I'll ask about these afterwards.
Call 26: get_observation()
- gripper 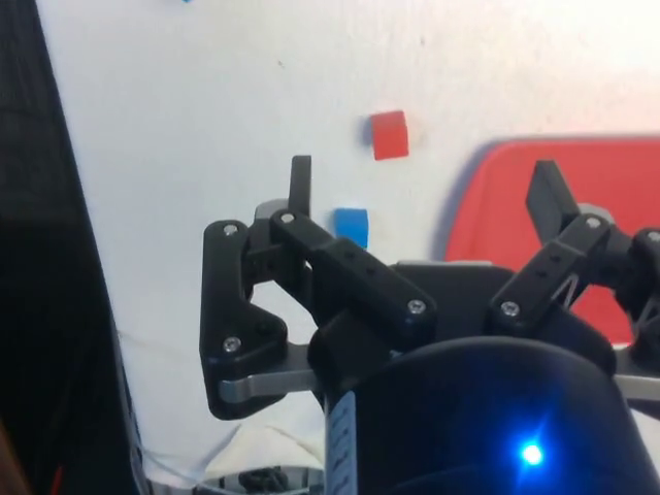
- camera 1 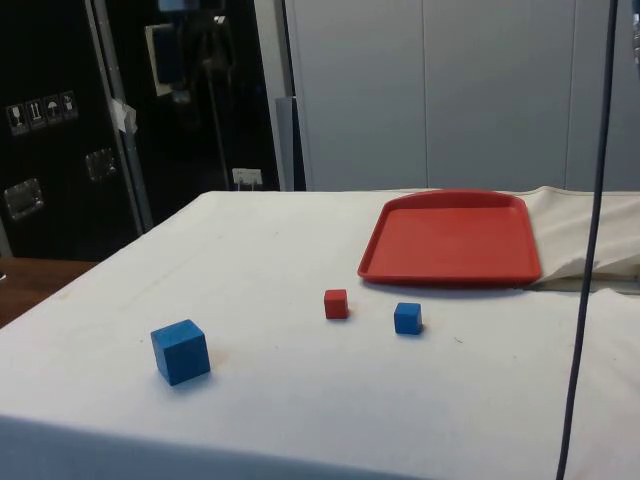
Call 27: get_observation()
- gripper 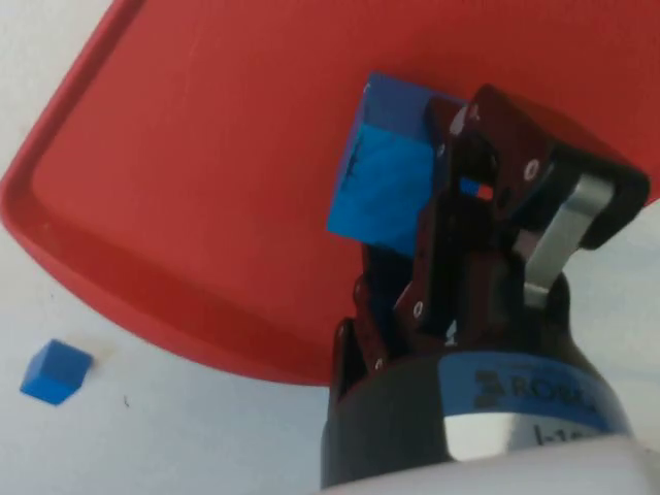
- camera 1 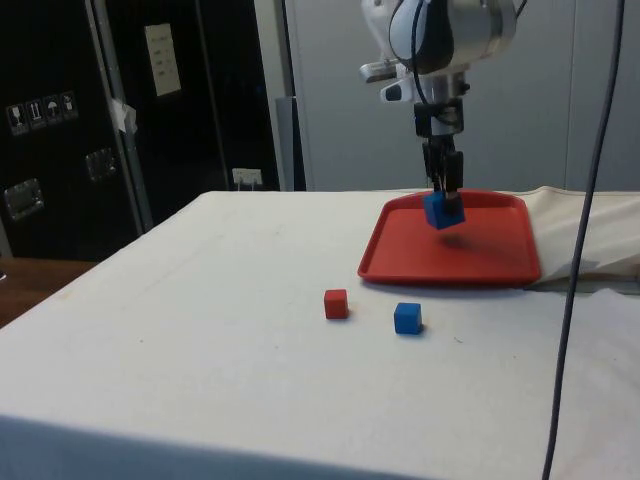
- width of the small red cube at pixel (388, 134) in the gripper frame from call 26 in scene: 2.9 cm
